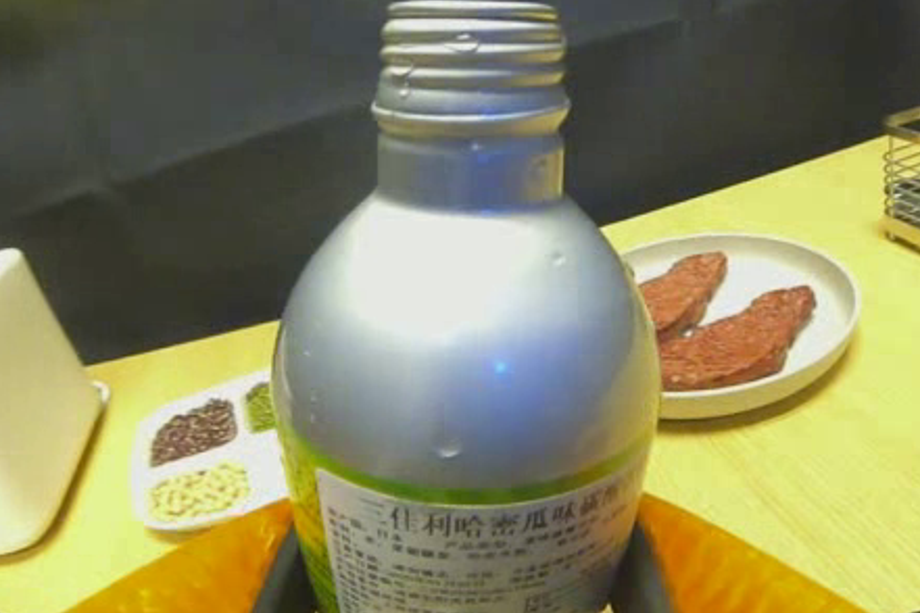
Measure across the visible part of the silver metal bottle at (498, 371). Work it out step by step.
Physical size ≈ 5.6 cm
Edges: (277, 403), (655, 349)
Apparent size = √((655 - 277)² + (403 - 349)²) = 382 px
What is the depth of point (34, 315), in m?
0.388
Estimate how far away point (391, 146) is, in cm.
9.5
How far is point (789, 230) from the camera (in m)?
0.498
